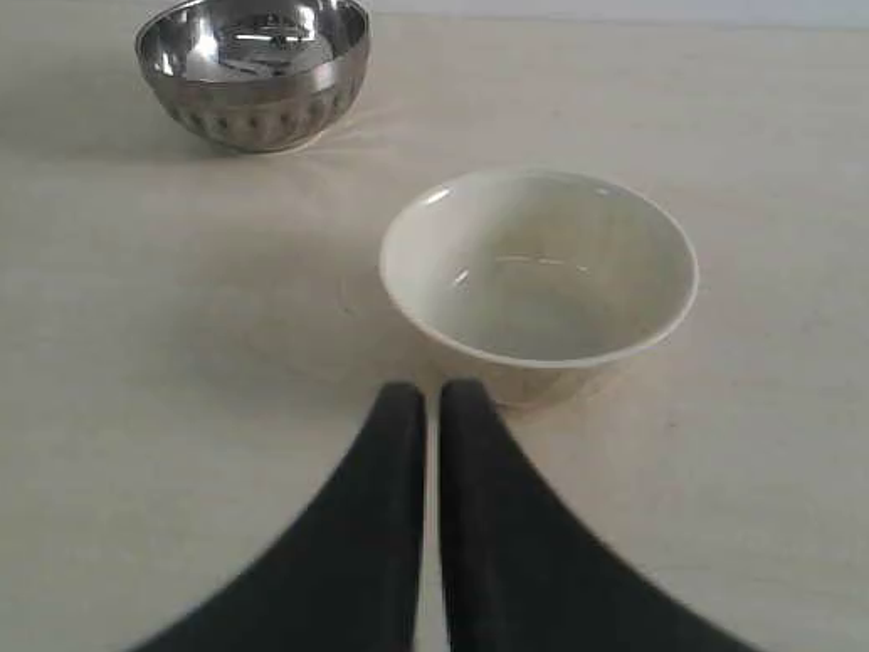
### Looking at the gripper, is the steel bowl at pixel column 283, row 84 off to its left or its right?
left

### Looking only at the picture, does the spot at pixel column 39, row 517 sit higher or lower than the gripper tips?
lower

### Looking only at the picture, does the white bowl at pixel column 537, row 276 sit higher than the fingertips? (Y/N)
Y

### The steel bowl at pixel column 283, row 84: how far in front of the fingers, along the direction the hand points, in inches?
13.7 in

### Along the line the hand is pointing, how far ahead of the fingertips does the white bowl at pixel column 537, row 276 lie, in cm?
27.1 cm

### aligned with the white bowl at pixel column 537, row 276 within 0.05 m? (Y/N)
N

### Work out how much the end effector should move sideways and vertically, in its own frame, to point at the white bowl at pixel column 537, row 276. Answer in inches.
right by 2.0 in, then down by 3.8 in

